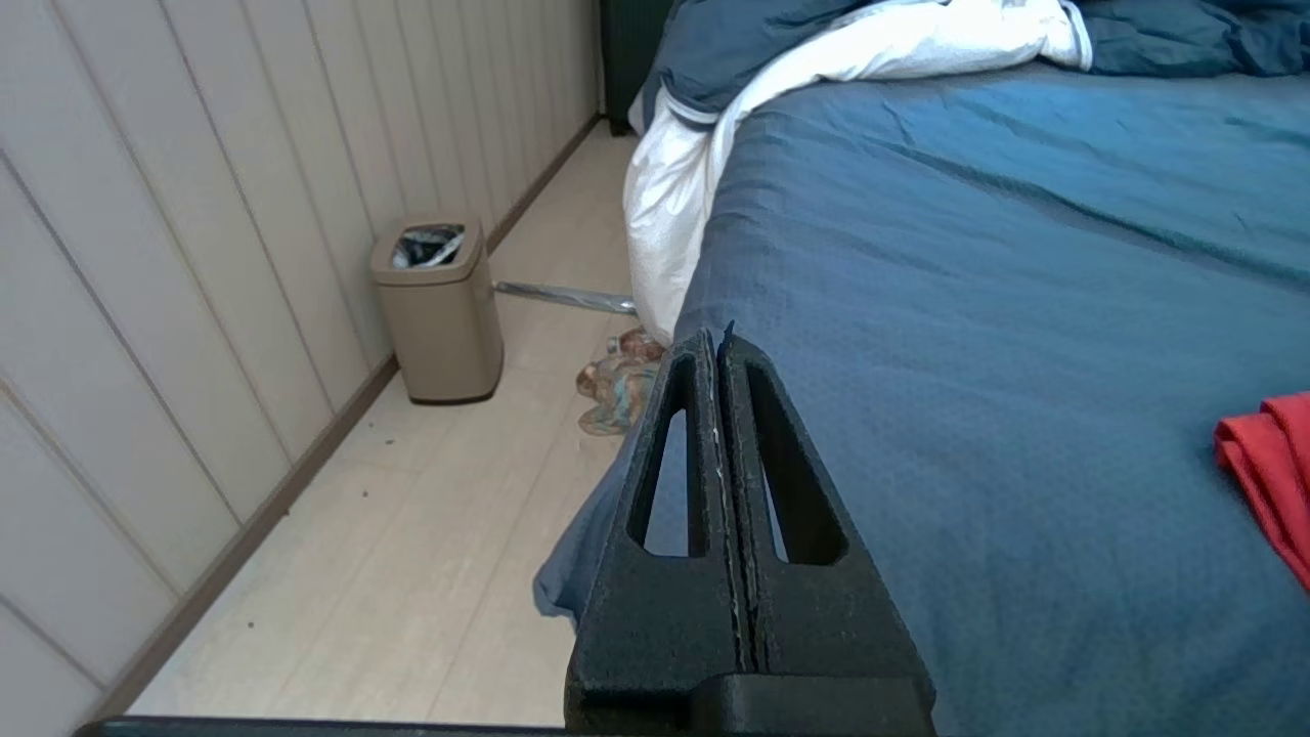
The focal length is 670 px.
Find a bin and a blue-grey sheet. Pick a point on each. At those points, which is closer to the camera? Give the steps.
Bin: at (438, 300), depth ≈ 96.8 cm
Blue-grey sheet: at (1007, 254), depth ≈ 49.5 cm
Depths: 49.5 < 96.8
Closer to the camera: blue-grey sheet
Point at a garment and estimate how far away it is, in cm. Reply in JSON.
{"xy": [1262, 441], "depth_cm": 32.4}
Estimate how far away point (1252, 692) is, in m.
0.31
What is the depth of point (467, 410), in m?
1.05
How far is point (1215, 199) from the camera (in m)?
0.56
